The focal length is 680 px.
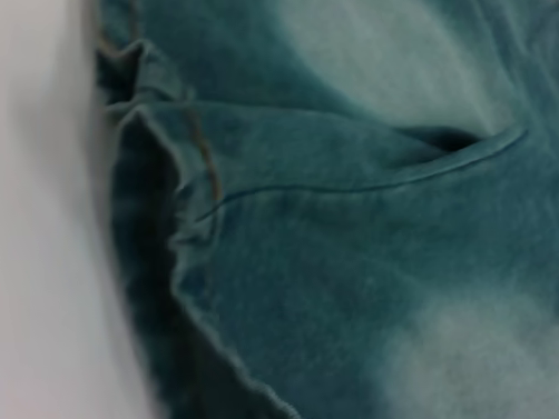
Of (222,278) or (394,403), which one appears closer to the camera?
(222,278)

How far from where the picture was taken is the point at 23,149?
182 mm

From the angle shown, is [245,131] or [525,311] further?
[525,311]

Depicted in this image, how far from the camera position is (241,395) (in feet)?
0.624

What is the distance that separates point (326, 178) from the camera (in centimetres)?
23.1

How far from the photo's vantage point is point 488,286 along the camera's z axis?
30.0cm

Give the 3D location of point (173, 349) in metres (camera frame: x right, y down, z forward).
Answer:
(-0.030, 0.039, 0.191)

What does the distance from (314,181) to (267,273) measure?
0.036 metres

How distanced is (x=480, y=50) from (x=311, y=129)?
189 millimetres

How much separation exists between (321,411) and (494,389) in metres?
0.095

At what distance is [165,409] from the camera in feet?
0.606

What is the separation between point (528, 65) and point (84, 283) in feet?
1.050

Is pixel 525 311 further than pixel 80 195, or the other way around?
pixel 525 311

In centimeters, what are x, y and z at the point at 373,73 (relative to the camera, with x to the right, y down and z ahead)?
(4.2, -6.1, 30.3)

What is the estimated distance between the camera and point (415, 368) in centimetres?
24.7

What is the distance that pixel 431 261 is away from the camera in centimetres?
27.6

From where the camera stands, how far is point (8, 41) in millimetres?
190

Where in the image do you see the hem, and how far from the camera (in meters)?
(174, 229), 0.192 meters
